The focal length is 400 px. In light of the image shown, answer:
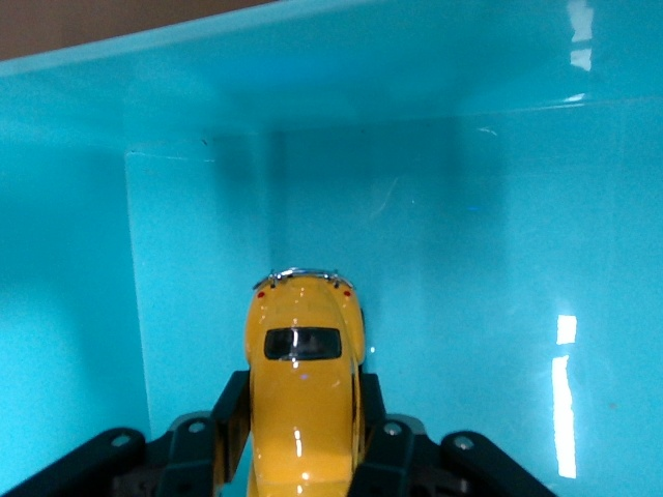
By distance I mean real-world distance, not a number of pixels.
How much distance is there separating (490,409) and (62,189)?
0.241 metres

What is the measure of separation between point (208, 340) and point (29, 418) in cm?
9.1

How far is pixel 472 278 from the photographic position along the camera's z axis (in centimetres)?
18.3

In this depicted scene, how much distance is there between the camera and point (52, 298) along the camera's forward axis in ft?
0.665

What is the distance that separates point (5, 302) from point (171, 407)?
4.55 inches

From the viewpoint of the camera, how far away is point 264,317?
0.150 metres

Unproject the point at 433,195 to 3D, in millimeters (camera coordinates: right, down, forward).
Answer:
(45, -25, 183)

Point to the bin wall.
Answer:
[414,136]

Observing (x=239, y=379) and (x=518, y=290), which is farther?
(x=518, y=290)

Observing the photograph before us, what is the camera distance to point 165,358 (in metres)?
0.251

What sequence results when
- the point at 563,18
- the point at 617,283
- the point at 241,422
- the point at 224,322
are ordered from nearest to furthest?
the point at 563,18 → the point at 241,422 → the point at 617,283 → the point at 224,322

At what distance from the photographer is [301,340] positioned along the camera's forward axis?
14.3 centimetres

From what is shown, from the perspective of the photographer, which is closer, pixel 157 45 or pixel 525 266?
pixel 157 45

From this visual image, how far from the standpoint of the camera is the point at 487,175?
174 mm

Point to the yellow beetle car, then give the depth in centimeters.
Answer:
(304, 384), 14.0 centimeters

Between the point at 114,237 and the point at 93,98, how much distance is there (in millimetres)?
108

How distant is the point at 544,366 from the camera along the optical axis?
7.01 inches

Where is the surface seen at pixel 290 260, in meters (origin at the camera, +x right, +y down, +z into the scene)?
(-0.023, 0.005, 0.213)

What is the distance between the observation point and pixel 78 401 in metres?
0.217
